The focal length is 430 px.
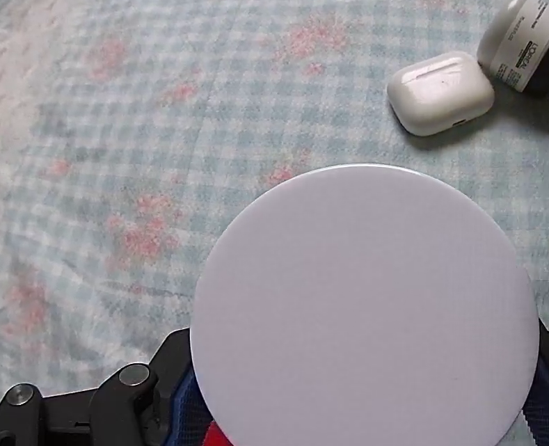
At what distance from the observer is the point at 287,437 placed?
73 millimetres

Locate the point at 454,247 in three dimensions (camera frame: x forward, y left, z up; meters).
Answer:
(0.074, -0.033, -0.005)

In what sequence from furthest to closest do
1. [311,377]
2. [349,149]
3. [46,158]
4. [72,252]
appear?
[46,158], [72,252], [349,149], [311,377]

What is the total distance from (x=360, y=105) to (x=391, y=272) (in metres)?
0.18

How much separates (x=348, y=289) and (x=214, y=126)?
0.20 m

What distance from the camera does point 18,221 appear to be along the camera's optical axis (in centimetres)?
27.5

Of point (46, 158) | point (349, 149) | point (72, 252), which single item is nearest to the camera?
point (349, 149)

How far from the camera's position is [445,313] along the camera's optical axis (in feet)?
0.23

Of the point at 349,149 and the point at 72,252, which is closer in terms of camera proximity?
the point at 349,149

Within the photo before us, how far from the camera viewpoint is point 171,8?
0.31 m

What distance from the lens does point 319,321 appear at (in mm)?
76

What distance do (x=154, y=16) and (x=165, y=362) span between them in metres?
0.30

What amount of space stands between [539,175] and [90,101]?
0.31 metres

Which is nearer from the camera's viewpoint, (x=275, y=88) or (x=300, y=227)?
(x=300, y=227)

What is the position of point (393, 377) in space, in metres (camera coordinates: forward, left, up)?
(0.071, -0.020, -0.028)

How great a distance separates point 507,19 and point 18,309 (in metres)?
0.35

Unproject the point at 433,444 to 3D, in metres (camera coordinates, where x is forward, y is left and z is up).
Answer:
(0.066, -0.026, -0.041)

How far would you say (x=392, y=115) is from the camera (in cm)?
23.1

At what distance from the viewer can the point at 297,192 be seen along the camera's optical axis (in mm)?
84

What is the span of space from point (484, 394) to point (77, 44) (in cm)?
38.4

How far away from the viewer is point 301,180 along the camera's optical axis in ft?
0.28

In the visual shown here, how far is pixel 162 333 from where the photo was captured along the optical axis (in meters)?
0.22
